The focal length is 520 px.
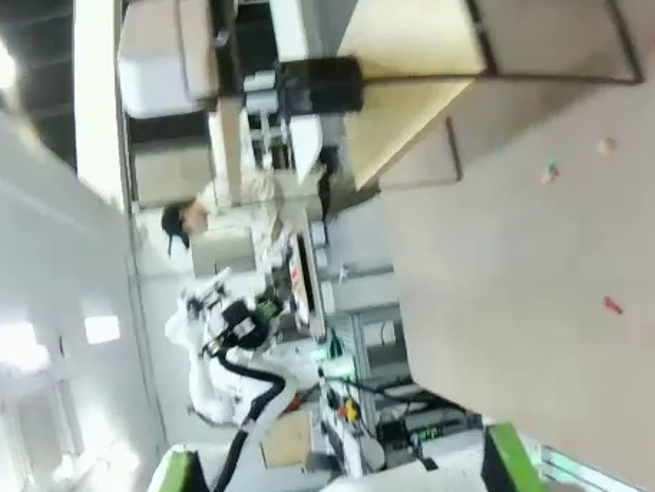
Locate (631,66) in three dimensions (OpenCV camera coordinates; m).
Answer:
(0.261, -0.160, 0.374)

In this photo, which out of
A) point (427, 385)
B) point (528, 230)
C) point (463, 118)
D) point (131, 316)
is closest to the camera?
point (528, 230)

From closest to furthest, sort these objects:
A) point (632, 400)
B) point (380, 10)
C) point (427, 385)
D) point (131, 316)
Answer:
point (632, 400), point (380, 10), point (427, 385), point (131, 316)

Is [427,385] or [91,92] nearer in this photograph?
[427,385]

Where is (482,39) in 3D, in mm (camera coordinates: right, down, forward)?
(109, -148, 336)

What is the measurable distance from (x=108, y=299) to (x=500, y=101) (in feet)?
16.451

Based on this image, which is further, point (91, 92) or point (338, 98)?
point (91, 92)

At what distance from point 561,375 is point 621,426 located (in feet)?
0.384

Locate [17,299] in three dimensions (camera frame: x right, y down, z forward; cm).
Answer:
(-207.0, 31.9, 300.0)

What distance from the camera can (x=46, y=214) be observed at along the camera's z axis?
12.223ft

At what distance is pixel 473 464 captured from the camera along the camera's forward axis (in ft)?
2.945

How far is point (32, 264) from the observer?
10.931 ft

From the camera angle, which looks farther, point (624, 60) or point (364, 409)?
point (364, 409)

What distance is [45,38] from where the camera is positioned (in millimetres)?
5108

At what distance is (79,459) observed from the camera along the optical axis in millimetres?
3307

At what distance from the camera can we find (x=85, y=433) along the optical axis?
139.79 inches

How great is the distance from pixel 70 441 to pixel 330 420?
6.496 ft

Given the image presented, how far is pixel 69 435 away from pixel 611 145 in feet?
12.731

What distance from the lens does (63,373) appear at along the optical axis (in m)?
3.480

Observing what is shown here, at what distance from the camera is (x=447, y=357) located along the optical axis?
0.904 metres

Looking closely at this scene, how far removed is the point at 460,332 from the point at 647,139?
0.519 meters

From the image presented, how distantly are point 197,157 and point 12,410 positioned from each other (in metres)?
4.083

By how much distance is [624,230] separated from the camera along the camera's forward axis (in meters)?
0.424
